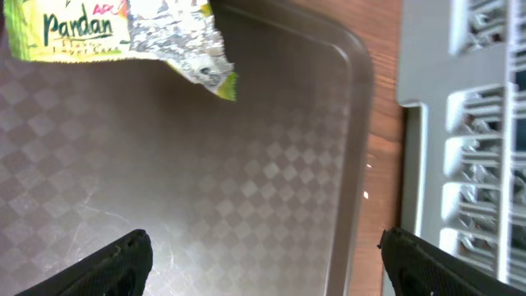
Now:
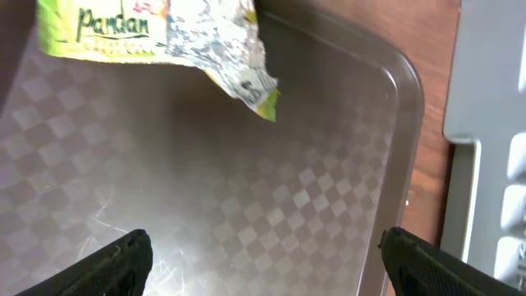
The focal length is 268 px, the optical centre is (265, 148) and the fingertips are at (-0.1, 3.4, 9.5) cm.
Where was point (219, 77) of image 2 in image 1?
[180, 66]
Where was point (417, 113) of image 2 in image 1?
[369, 85]
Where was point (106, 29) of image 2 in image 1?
[72, 31]
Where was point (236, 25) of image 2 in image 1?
[193, 18]
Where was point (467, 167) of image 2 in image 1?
[416, 128]
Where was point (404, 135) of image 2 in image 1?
[359, 105]
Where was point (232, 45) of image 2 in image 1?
[191, 36]
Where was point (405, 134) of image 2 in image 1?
[360, 104]
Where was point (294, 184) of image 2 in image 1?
[263, 158]
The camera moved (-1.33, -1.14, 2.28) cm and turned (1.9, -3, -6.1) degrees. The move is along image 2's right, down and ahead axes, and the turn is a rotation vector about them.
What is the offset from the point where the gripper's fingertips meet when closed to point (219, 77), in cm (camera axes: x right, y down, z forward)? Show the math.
Match in image 1: (180, 66)
Lens distortion: small
Without the rotation = (180, 66) rotated by (-1.9, 3, 6.1) degrees = (204, 69)
Parallax in x = 204 - 219 = -15 px
Pixels from centre = 204 - 265 = -61 px
Depth = (focal length * move right - pixels from centre * move ahead) / parallax = (268 * (-1.33) - (-61) * 2.28) / (-15) = (-356.44 - (-139.08)) / (-15) = -217.36 / (-15) = 14.5 cm
Right of the camera = (x - centre x) * depth / focal length = (219 - 265) * 14.5 / 268 = -2.5 cm
Down from the camera = (y - centre y) * depth / focal length = (77 - 148) * 14.5 / 268 = -3.8 cm
From the fingertips = (right, down, depth) - fingertips = (-2.5, -3.8, 14.5) - (-0.1, 3.4, 9.5) = (-2.4, -7.2, 5.0) cm
Is that point where the fingertips would close? no
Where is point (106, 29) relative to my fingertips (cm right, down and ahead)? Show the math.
Match in image 1: (72, 31)
Lens distortion: small
Without the rotation = (72, 31) rotated by (-1.9, 3, 6.1) degrees = (107, 27)
Parallax in y = 27 - 29 = -2 px, too small to triangulate
Estimated depth: about 16.2 cm
Right of the camera = (x - centre x) * depth / focal length = (106 - 265) * 16.2 / 268 = -9.6 cm
Down from the camera = (y - centre y) * depth / focal length = (29 - 148) * 16.2 / 268 = -7.2 cm
From the fingertips = (right, down, depth) - fingertips = (-9.6, -7.2, 16.2) - (-0.1, 3.4, 9.5) = (-9.5, -10.6, 6.7) cm
Is that point where the fingertips would close? no
